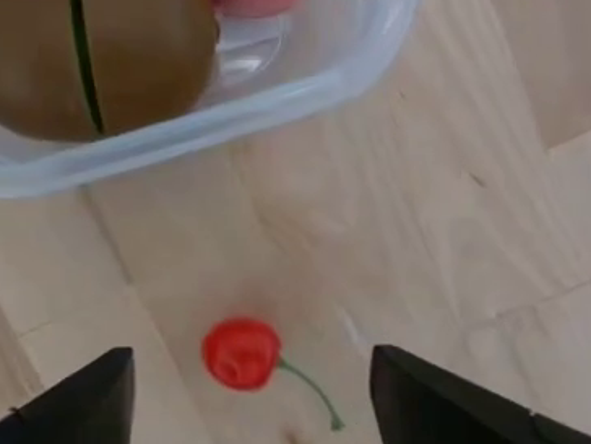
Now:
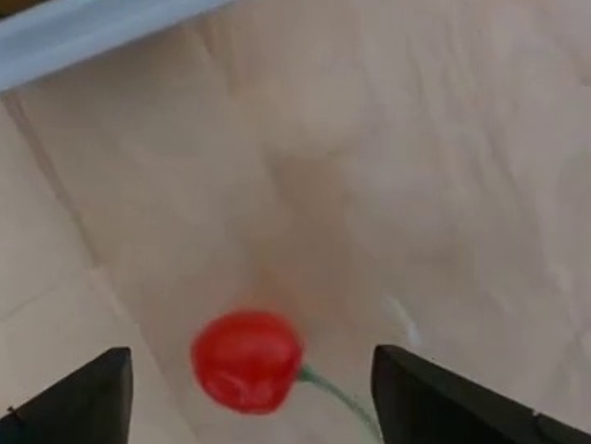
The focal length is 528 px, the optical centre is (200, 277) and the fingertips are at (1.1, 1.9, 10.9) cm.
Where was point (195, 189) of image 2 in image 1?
[207, 234]
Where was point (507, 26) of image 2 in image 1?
[417, 129]
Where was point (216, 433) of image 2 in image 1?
[215, 405]
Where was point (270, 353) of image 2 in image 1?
[258, 346]
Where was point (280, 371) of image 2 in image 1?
[264, 360]
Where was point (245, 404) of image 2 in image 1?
[239, 383]
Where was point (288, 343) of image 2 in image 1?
[271, 340]
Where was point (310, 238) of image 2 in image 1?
[286, 268]
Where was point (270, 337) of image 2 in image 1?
[259, 334]
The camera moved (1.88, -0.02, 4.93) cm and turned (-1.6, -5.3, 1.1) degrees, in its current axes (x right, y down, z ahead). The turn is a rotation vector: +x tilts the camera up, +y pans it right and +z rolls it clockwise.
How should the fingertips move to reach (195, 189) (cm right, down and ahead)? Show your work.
In image 1: (207, 234)
Lens distortion: small
Without the rotation = (207, 234) rotated by (1.6, 5.3, -1.1) degrees = (255, 218)
Shift in x = 255 - 195 = 60 px
Pixels from centre = 255 - 200 = 55 px
Depth = (focal length · move right - pixels from centre · move ahead) / shift = (528 · 1.88 - 55 · 4.93) / 60 = (992.64 - 271.15) / 60 = 721.49 / 60 = 12.0 cm
Right of the camera = (x - centre x) · depth / focal length = (195 - 200) · 12.0 / 528 = -0.1 cm
Down from the camera = (y - centre y) · depth / focal length = (189 - 277) · 12.0 / 528 = -2.0 cm
Offset = (right, down, depth) - fingertips = (-0.1, -2.0, 12.0) - (1.1, 1.9, 10.9) = (-1.2, -3.9, 1.1) cm
Between the fingers? no
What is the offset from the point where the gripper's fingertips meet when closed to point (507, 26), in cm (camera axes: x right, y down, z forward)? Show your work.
In image 1: (417, 129)
Lens distortion: small
Without the rotation = (417, 129) rotated by (1.6, 5.3, -1.1) degrees = (475, 101)
Shift in y = 101 - 26 = 75 px
Pixels from centre = 101 - 277 = -176 px
Depth = (focal length · move down - pixels from centre · move ahead) / shift = (528 · (-0.02) - (-176) · 4.93) / 75 = (-10.56 - (-867.68)) / 75 = 857.12 / 75 = 11.4 cm
Right of the camera = (x - centre x) · depth / focal length = (507 - 200) · 11.4 / 528 = 6.6 cm
Down from the camera = (y - centre y) · depth / focal length = (26 - 277) · 11.4 / 528 = -5.4 cm
Offset = (right, down, depth) - fingertips = (6.6, -5.4, 11.4) - (1.1, 1.9, 10.9) = (5.5, -7.3, 0.5) cm
Between the fingers? no
